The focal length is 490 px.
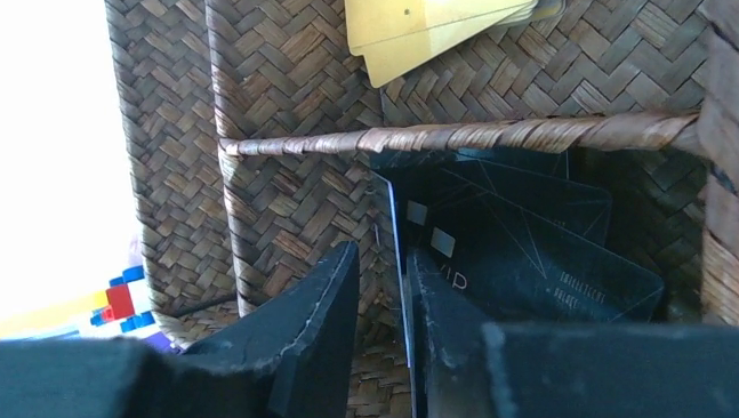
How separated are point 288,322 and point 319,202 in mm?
118

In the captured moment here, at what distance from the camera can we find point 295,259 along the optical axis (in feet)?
0.646

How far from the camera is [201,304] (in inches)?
10.98

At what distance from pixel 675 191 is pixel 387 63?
10.8 centimetres

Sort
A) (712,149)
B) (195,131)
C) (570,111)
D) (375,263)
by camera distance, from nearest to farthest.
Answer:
(712,149) < (570,111) < (375,263) < (195,131)

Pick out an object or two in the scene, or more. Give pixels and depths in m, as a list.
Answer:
- woven tray (471, 134): 0.095 m

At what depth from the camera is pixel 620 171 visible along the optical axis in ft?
0.485

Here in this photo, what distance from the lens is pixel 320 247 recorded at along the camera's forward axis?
205 mm

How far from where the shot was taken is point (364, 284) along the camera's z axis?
22.2 cm

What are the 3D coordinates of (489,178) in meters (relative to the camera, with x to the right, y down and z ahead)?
(0.042, -0.011, 0.168)

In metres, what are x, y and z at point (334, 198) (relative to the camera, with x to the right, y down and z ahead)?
(-0.015, -0.005, 0.208)

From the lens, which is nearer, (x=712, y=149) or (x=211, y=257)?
(x=712, y=149)

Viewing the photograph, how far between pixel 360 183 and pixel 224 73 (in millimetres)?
74

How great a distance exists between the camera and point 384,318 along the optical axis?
0.230m

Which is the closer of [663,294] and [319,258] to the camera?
[663,294]

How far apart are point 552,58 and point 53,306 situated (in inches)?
20.18

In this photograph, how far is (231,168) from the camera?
0.174 m

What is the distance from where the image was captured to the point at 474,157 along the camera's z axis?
171 mm
